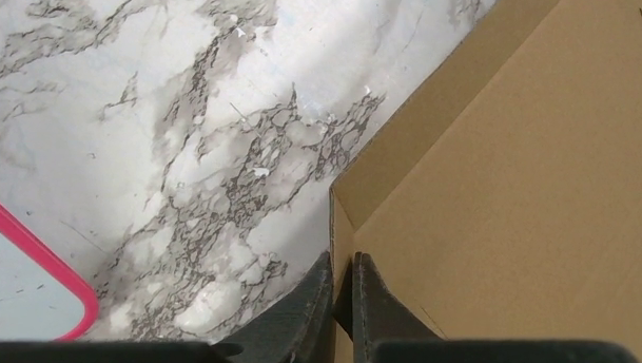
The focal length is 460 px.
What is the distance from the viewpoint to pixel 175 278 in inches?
10.52

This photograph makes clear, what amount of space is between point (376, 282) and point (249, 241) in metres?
0.171

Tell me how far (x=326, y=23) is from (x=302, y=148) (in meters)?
0.082

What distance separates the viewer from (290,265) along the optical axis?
0.276 m

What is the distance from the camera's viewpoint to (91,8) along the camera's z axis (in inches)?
11.01

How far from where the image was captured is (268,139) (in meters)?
0.283

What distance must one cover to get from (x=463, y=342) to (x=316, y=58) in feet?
0.907

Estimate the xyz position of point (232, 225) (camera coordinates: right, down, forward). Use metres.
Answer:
(-0.051, 0.026, 0.275)

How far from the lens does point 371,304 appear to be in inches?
3.83

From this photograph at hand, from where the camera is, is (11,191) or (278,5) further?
(278,5)

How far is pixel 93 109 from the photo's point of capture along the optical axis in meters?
0.273

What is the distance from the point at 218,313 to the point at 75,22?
0.606ft

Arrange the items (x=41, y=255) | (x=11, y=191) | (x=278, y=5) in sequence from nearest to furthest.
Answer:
1. (x=41, y=255)
2. (x=11, y=191)
3. (x=278, y=5)

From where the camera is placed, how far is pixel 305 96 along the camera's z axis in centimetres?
29.0

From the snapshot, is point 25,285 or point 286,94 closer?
point 25,285

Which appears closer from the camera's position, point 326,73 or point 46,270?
point 46,270

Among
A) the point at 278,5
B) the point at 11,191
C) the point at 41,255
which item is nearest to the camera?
the point at 41,255

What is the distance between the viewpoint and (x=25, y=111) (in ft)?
0.880

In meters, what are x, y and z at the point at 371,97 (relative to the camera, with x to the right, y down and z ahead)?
(0.033, -0.054, 0.296)

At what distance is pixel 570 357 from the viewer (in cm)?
3.1

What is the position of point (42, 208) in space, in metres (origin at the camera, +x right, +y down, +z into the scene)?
(-0.150, 0.015, 0.263)

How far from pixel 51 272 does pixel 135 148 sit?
0.092 meters

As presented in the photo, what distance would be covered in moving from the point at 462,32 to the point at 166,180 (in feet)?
0.705
